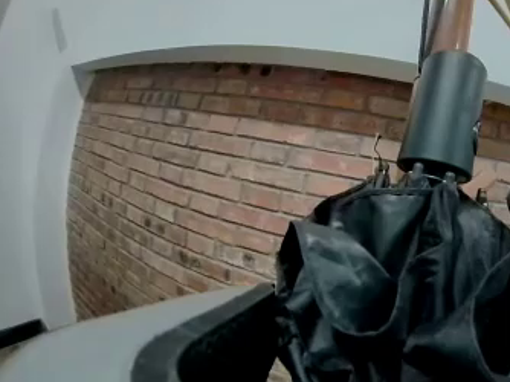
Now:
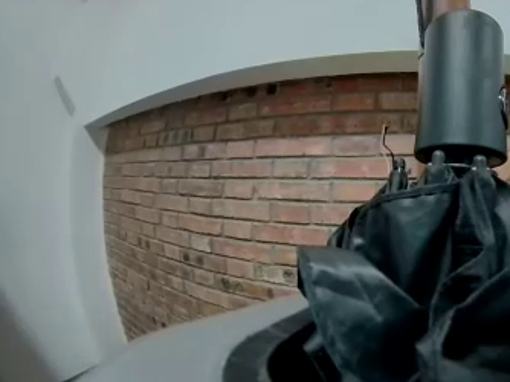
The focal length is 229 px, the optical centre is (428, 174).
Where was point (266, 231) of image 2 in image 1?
[233, 211]
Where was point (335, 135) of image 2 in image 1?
[319, 128]
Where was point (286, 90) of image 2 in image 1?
[280, 75]
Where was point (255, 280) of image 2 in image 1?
[214, 259]
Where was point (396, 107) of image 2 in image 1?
[383, 113]
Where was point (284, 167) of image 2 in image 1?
[263, 150]
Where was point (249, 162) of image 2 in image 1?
[229, 139]
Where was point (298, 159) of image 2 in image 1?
[278, 145]
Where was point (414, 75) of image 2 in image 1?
[407, 90]
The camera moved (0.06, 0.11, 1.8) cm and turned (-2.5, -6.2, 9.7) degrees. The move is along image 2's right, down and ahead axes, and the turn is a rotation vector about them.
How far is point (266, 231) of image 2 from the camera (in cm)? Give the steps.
Same point in image 1: (233, 211)
Lens distortion: too large to triangulate
Depth by eye ~ 54.8 cm
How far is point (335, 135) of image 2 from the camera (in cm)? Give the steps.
Same point in image 1: (319, 128)
Lens distortion: too large to triangulate
Depth by eye ~ 56.3 cm
